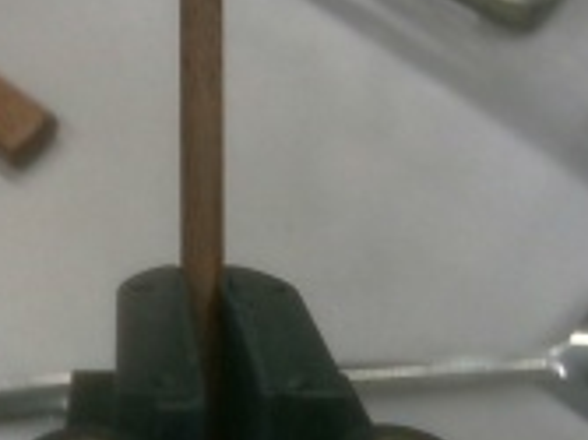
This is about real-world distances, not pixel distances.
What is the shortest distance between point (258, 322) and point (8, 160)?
123 mm

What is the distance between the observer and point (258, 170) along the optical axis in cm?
19.6

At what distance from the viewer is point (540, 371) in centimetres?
18.2

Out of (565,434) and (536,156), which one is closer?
(565,434)

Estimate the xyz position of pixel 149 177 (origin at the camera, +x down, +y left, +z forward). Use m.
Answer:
(-0.011, 0.036, 0.191)

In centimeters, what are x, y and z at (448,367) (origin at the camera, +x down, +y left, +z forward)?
(3.3, -3.3, 17.9)

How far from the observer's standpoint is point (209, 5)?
0.092m

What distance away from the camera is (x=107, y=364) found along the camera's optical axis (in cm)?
16.8

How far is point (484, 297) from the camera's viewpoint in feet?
0.619

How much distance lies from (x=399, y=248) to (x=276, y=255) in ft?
0.096

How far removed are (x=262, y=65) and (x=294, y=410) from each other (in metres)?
0.151

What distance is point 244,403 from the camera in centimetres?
7.7

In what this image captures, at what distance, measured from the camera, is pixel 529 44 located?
22.3 centimetres

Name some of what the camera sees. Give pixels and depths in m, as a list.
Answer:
- brown chopstick [198,65]: 0.089 m

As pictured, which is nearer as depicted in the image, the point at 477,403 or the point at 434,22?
the point at 477,403

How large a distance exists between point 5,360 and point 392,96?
0.390ft

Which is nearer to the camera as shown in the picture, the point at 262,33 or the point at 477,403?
the point at 477,403

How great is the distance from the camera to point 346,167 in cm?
20.0
